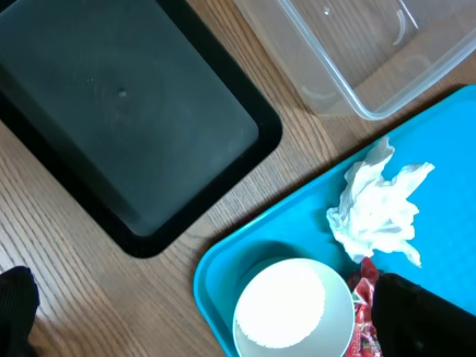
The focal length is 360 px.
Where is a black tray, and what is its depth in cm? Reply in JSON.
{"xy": [69, 123], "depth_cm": 33.7}
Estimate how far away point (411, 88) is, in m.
0.29
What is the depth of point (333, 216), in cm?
35.9
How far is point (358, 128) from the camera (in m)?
0.39
